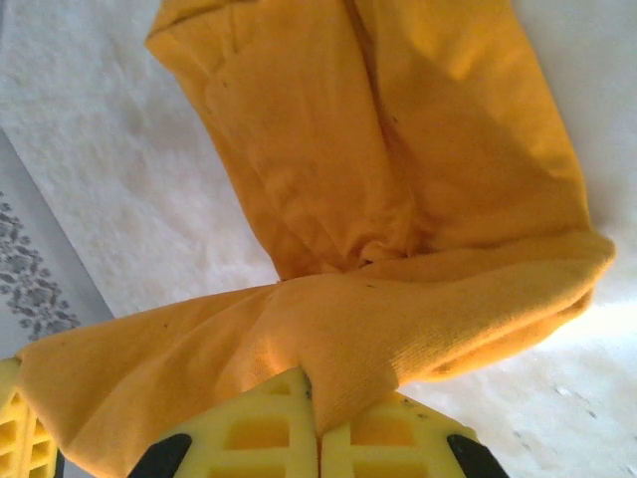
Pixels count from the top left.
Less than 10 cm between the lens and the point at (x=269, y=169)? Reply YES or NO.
NO.
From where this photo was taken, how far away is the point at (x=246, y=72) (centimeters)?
25.2 cm.
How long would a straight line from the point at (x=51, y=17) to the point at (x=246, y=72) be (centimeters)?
28.0 cm.
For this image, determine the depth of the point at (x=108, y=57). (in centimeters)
35.2 cm.
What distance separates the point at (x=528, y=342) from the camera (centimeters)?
18.2 cm.
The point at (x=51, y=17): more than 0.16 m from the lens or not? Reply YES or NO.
YES.
